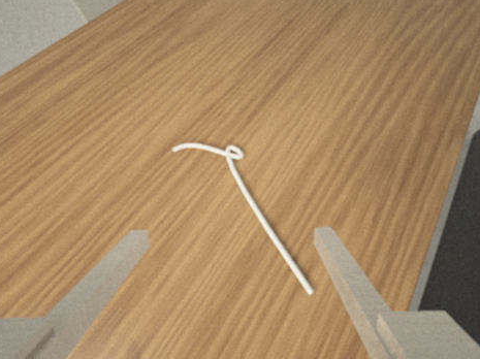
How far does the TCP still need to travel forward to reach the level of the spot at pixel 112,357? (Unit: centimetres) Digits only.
5.5
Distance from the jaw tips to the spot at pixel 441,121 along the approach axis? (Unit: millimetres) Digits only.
202
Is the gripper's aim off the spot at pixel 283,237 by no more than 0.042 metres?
nope
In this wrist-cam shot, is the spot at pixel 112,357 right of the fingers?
nope
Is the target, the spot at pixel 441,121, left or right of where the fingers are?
right
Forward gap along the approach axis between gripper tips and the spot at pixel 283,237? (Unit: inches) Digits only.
4.5
